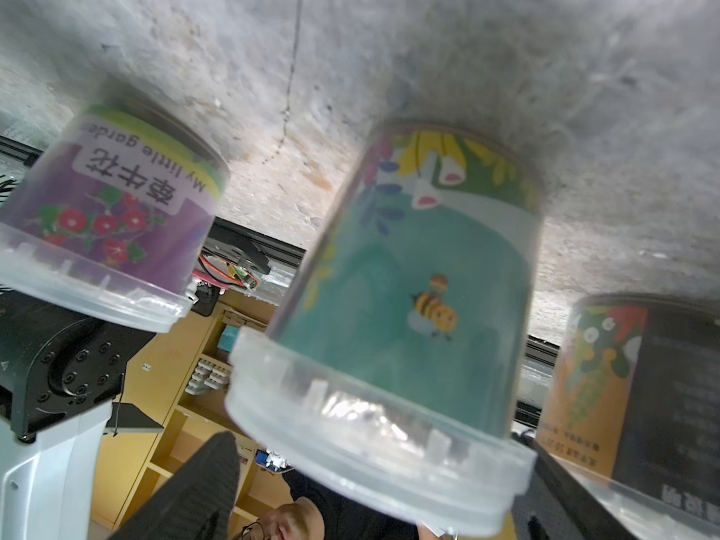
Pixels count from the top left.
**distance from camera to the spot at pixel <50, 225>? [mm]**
About 101 mm.

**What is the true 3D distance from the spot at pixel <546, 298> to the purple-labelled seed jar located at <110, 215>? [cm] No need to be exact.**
It comes to 15 cm.

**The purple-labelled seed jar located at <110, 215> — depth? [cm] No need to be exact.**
About 11 cm from the camera.

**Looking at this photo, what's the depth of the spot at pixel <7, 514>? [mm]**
It's 228 mm away.

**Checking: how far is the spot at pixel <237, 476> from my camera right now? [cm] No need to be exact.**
About 10 cm from the camera.

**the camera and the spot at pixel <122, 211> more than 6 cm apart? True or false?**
true

